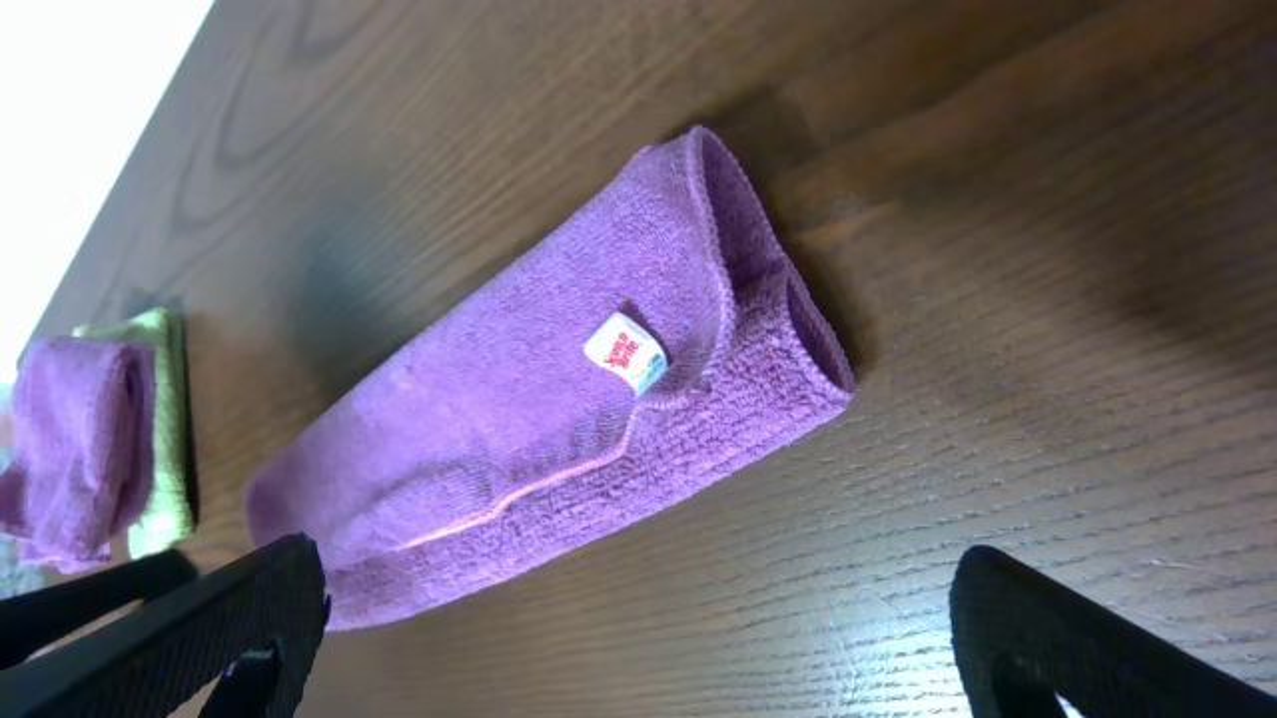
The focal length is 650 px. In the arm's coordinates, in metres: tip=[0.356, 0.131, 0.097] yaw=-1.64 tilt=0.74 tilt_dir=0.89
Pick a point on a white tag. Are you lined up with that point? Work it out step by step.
White tag: pixel (623, 348)
Where the gripper would land if lowered vertically: (865, 470)
Gap right in the image ≈ -0.063 m
Gap up in the image ≈ 0.034 m
Image right, in the arm's axes = (cos(yaw), sin(yaw)) = (cos(-1.64), sin(-1.64)) = (-0.069, -0.998)
Image up, in the arm's axes = (-sin(yaw), cos(yaw)) = (0.998, -0.069)
Move = gap right * image right + gap up * image up = -0.063 * (-0.069, -0.998) + 0.034 * (0.998, -0.069) = (0.038, 0.061) m
Target = tip + move = (0.356, 0.131) + (0.038, 0.061) = (0.394, 0.192) m
Length of the move = sqrt(0.038^2 + 0.061^2) = 0.072 m
Lined up (within 0.02 m)? 0.072 >= 0.02, so no
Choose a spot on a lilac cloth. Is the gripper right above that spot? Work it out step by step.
Lilac cloth: pixel (489, 455)
Where the gripper would land if lowered vertically: (865, 470)
Gap right in the image ≈ -0.127 m
Gap up in the image ≈ -0.007 m (measured in the arm's xy plane; from this camera angle, the point appears above the landing spot)
Image right, in the arm's axes = (cos(yaw), sin(yaw)) = (cos(-1.64), sin(-1.64)) = (-0.069, -0.998)
Image up, in the arm's axes = (-sin(yaw), cos(yaw)) = (0.998, -0.069)
Move = gap right * image right + gap up * image up = -0.127 * (-0.069, -0.998) + (-0.007) * (0.998, -0.069) = (0.002, 0.127) m
Target = tip + move = (0.356, 0.131) + (0.002, 0.127) = (0.358, 0.258) m
Length of the move = sqrt(0.002^2 + 0.127^2) = 0.127 m
Lined up (within 0.02 m)? 0.127 >= 0.02, so no
